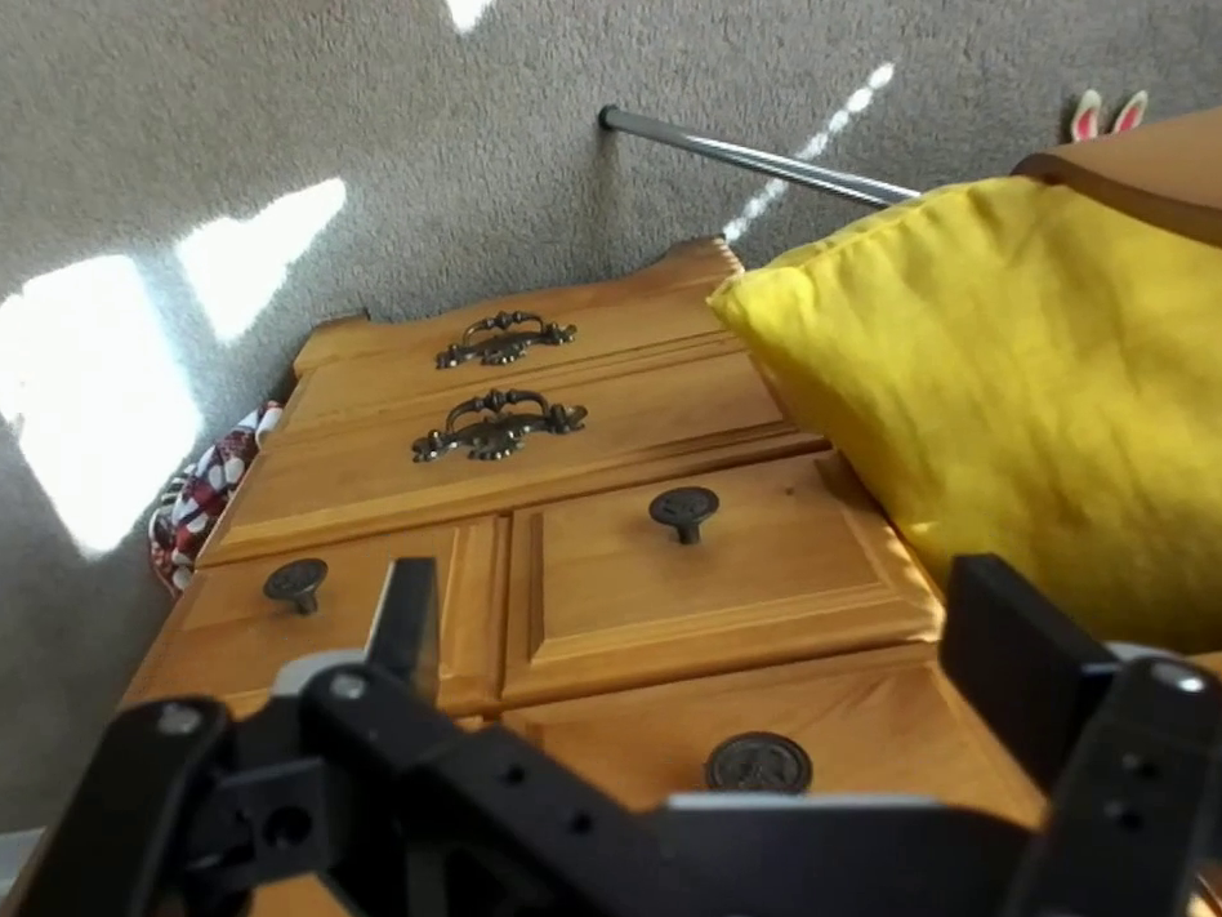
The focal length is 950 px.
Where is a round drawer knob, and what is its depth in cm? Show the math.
Position in the image: (757, 762)
Endpoints: (708, 759), (811, 765)
Apparent size = sqrt((811 - 708)^2 + (765 - 759)^2) = 103 px
True size: about 3.1 cm
Depth = focal length * true size / apparent size = 950 * 3.1 / 103 = 28.6 cm
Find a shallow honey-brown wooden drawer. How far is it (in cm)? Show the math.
Position in the image: (643, 608)
Endpoints: (509, 605), (897, 541)
Apparent size = sqrt((897 - 509)^2 + (605 - 541)^2) = 393 px
True size: about 16.8 cm
Depth = focal length * true size / apparent size = 950 * 16.8 / 393 = 40.6 cm
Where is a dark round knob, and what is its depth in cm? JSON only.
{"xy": [683, 504], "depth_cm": 42.2}
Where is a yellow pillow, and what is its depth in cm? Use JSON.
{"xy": [1061, 369], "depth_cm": 37.3}
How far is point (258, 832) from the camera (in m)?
0.113
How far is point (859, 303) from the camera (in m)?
0.394
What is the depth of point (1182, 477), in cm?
36.9
